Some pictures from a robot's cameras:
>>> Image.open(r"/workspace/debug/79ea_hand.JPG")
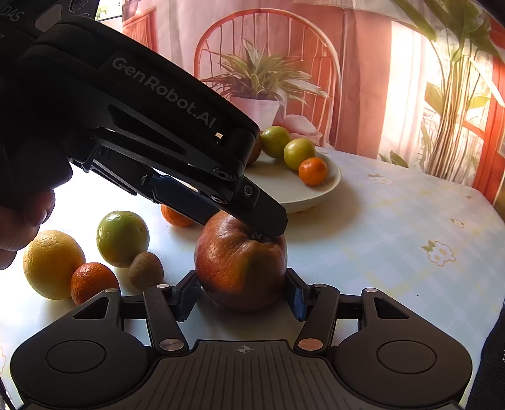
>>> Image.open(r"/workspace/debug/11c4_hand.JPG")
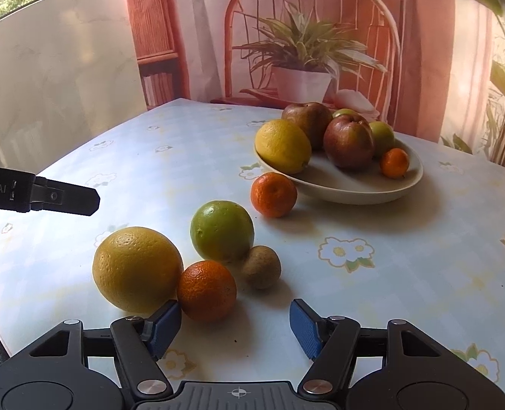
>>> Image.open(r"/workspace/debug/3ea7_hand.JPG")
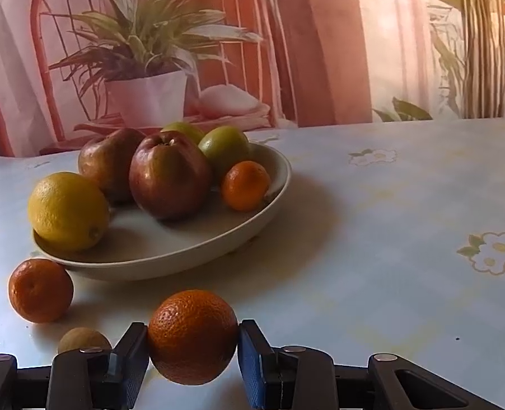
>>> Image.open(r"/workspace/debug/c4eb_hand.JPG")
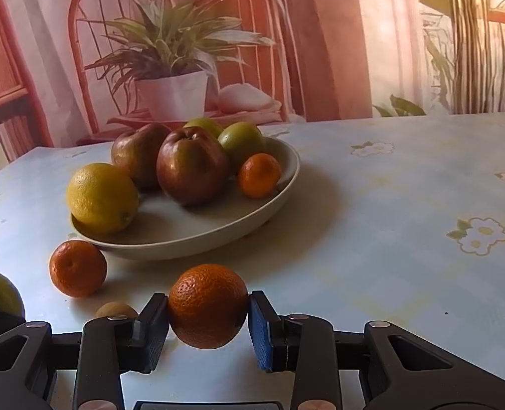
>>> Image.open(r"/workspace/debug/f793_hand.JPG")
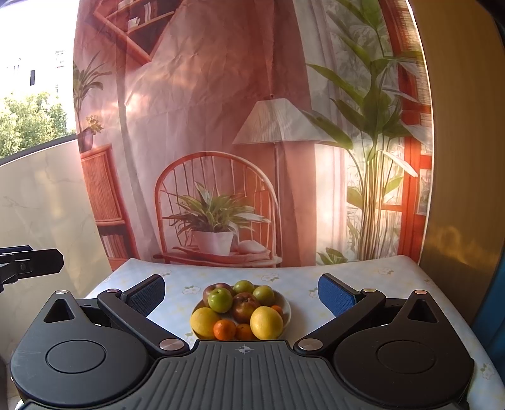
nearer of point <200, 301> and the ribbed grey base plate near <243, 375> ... the ribbed grey base plate near <243, 375>
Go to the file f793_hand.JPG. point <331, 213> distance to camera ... 66 cm
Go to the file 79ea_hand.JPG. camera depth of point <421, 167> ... 44 cm
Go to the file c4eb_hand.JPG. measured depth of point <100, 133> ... 70 cm
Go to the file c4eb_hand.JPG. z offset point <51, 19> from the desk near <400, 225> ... 33 cm
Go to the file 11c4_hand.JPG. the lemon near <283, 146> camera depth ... 27 cm
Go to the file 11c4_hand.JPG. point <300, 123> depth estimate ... 32 cm
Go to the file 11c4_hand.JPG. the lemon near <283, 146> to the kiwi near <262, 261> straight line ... 13 cm
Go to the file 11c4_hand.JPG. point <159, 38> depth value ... 67 cm
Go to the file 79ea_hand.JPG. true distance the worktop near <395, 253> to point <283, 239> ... 14 cm
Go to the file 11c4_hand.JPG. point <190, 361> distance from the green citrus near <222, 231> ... 8 cm
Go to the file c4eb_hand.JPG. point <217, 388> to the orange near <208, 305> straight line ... 6 cm
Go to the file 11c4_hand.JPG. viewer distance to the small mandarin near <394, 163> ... 28 cm
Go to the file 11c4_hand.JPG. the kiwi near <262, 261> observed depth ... 18 cm
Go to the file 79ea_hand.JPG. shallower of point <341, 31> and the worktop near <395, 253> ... the worktop near <395, 253>
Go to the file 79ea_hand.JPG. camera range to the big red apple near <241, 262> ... 11 cm
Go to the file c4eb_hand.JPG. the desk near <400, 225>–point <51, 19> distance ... 69 cm
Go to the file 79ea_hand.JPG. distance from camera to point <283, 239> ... 12 cm
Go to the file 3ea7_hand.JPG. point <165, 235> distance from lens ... 28 cm
